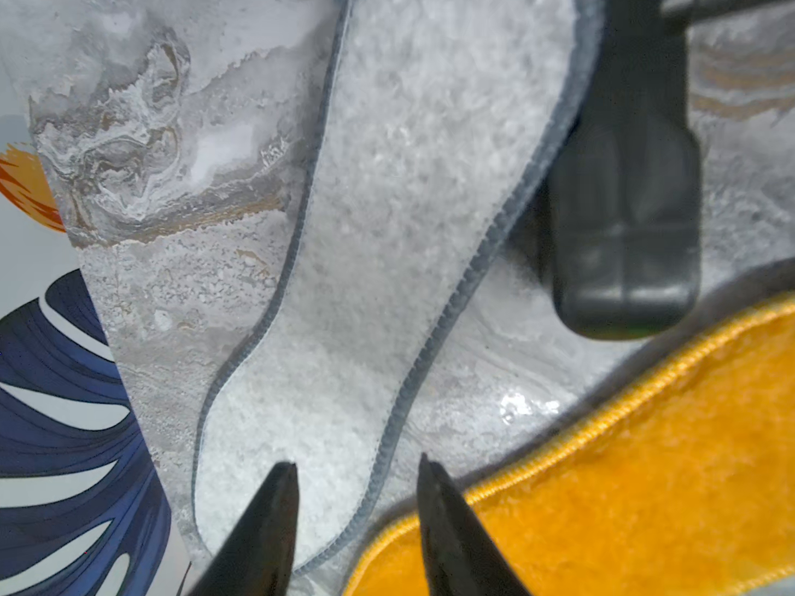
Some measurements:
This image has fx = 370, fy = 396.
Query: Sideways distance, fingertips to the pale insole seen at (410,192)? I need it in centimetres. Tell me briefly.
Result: Close to 1.6cm right.
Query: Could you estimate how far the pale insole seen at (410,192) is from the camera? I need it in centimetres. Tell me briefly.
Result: Approximately 11.2cm.
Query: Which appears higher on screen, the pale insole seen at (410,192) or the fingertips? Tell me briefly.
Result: The pale insole seen at (410,192) is higher in the shot.
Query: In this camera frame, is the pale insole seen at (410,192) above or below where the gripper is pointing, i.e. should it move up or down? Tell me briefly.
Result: In the picture, up.
